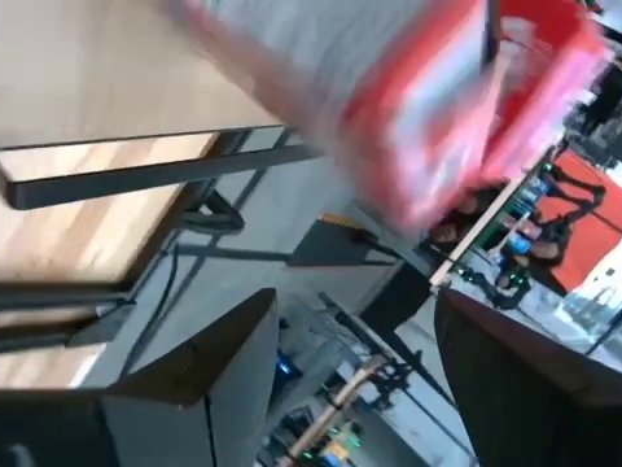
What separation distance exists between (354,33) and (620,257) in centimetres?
298.0

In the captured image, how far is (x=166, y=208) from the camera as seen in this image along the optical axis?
0.411 metres

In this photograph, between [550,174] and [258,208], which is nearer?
[258,208]

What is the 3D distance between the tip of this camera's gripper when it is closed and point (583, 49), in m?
0.120

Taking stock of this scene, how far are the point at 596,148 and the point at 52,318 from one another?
8.398ft

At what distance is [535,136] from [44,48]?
18.1 centimetres

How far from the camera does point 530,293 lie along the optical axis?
2570 mm

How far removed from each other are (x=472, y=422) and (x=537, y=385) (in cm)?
2.6

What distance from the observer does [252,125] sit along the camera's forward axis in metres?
0.220

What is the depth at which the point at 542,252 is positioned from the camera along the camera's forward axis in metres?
2.371

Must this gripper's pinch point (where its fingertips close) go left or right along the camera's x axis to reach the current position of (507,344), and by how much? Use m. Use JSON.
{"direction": "right", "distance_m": 0.023}

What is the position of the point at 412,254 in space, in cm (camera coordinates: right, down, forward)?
(65.1, 13.7, 266.9)

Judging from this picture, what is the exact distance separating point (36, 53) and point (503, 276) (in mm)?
2631

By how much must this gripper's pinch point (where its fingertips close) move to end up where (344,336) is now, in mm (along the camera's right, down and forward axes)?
(203, 649, 2603)

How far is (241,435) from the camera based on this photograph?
0.249 feet

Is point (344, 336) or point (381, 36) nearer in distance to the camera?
point (381, 36)

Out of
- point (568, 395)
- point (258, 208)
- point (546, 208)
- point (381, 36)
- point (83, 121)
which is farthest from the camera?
point (546, 208)

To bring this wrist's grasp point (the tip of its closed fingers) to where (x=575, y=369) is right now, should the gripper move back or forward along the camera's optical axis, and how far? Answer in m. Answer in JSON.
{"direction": "back", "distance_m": 0.045}

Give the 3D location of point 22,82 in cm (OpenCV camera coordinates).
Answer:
(-9.6, -5.0, 14.0)

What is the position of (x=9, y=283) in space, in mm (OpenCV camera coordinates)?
(-242, 40, 337)

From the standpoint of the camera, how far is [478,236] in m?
2.449

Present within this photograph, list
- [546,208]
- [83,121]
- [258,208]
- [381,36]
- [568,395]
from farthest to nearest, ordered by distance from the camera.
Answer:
[546,208] > [258,208] > [83,121] > [381,36] > [568,395]

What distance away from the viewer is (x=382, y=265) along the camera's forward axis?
2908mm

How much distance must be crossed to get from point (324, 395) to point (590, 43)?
270.8cm

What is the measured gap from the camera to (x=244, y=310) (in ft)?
0.290

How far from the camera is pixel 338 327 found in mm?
2721
